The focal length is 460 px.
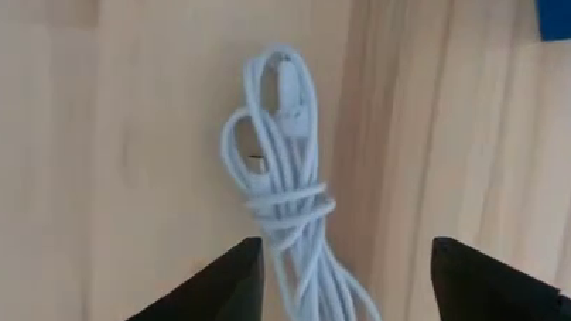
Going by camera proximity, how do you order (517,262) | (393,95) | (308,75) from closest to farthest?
(308,75) < (393,95) < (517,262)

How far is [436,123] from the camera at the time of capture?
0.232 m

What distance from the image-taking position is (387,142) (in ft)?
0.754

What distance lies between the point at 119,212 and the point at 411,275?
0.153 m

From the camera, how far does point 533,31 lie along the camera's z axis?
233 mm

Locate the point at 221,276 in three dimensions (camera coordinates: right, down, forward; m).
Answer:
(-0.011, 0.021, 0.081)

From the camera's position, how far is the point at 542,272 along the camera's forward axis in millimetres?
256

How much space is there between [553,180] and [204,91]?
0.644ft

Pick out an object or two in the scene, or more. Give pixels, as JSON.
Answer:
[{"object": "white cable", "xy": [293, 258]}]

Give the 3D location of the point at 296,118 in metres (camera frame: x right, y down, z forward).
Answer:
(0.005, -0.018, 0.202)

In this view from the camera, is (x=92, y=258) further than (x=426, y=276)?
No

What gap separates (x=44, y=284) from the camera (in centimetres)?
21.4

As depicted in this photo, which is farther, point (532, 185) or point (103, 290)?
point (532, 185)

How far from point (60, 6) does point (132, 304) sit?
0.138 m

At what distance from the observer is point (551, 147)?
0.245m

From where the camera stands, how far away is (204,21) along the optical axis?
210mm

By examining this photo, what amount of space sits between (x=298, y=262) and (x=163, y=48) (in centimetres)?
11.3

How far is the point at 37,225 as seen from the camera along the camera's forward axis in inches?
8.28
